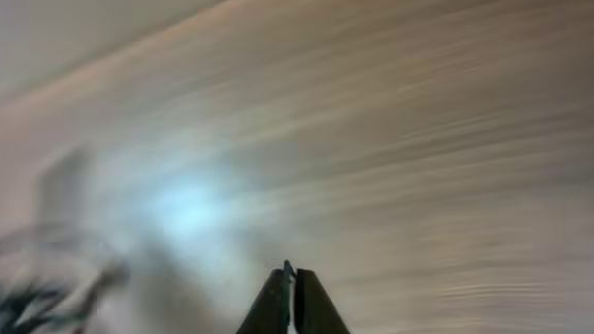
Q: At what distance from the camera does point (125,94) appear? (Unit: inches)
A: It's roughly 17 inches from the lens.
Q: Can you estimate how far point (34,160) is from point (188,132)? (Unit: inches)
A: Best guess: 10 inches.
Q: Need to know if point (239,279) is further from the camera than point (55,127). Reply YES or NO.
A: NO
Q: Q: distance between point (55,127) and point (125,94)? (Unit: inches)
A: About 5 inches apart.
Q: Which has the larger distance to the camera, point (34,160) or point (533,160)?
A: Point (34,160) is the farther one.
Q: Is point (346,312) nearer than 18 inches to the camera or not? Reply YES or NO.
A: YES
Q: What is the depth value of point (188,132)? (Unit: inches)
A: It's roughly 15 inches from the lens.
